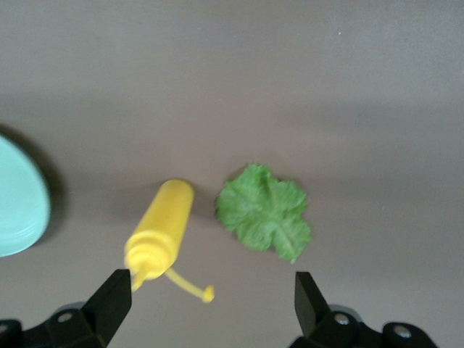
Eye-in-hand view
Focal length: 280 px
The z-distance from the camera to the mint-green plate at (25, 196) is 38.3 centimetres.
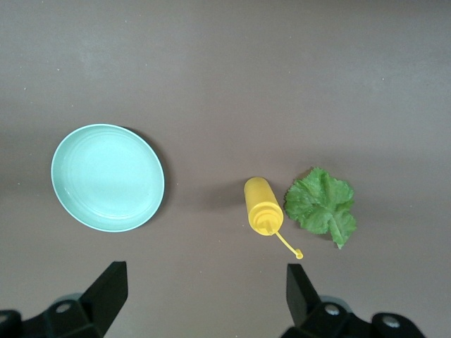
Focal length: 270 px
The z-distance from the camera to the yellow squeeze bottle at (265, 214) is 35.9 centimetres.
